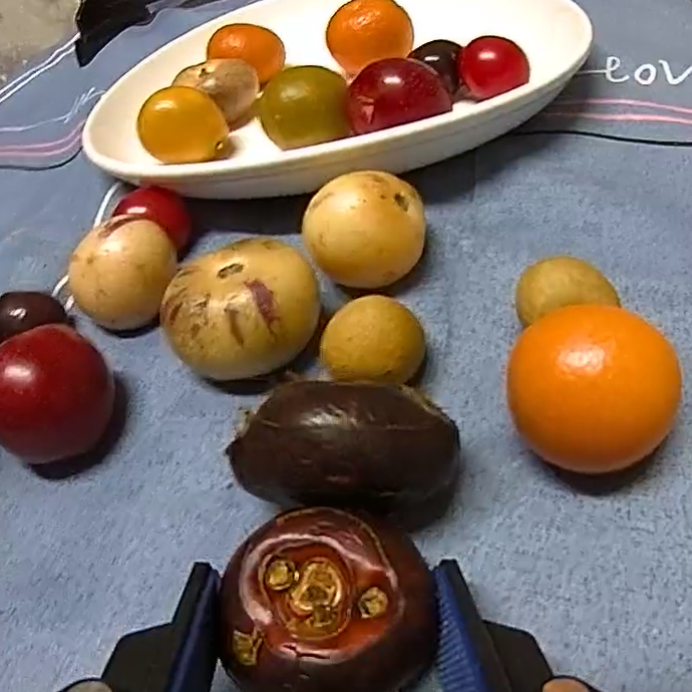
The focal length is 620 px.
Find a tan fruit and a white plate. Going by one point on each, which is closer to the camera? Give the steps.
Tan fruit: pixel (374, 341), depth ≈ 15.0 cm
White plate: pixel (451, 5), depth ≈ 30.3 cm
Compare the depths: 15.0 < 30.3
Closer to the camera: tan fruit
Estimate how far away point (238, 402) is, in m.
0.17
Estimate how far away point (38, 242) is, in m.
0.27
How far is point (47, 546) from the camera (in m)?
0.16
